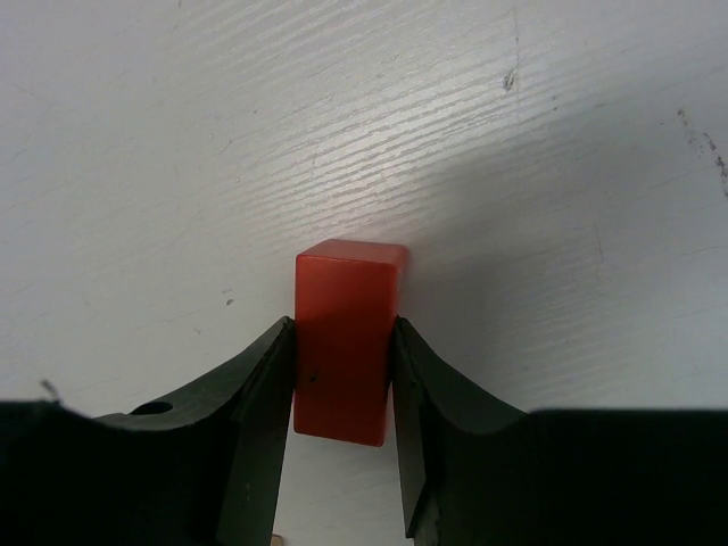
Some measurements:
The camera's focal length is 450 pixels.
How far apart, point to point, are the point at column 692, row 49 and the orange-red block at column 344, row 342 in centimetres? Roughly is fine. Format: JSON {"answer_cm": 13}
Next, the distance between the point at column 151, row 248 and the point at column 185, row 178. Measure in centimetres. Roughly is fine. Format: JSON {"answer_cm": 3}
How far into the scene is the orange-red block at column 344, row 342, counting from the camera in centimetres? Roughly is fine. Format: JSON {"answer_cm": 13}
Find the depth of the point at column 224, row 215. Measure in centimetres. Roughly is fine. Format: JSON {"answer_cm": 16}
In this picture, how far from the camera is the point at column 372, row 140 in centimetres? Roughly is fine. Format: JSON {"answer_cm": 15}
